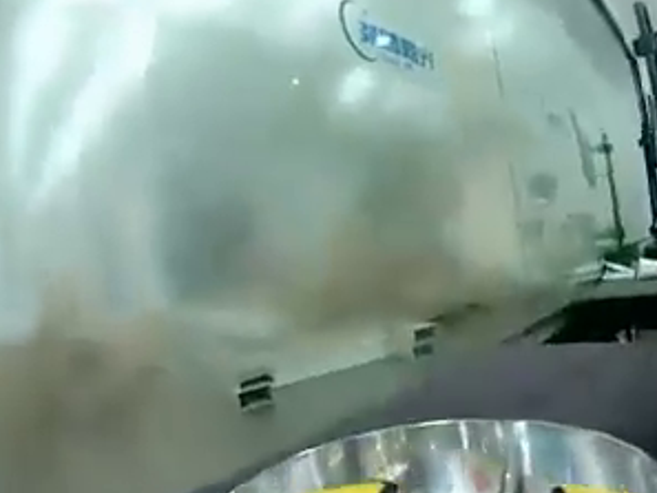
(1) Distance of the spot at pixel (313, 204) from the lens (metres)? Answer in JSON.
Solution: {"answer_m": 0.609}
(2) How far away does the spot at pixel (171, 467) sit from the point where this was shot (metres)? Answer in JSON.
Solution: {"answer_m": 0.432}
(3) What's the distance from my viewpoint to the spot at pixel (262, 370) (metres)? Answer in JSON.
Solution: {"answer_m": 0.536}
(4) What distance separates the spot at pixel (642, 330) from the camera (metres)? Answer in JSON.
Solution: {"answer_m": 1.026}
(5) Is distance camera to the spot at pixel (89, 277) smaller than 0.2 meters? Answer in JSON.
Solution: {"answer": false}
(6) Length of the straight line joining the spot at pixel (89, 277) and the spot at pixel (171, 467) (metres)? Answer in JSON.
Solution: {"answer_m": 0.205}
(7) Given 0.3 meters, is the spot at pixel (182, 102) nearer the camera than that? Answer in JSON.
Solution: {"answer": false}
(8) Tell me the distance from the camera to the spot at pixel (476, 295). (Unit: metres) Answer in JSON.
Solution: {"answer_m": 0.908}
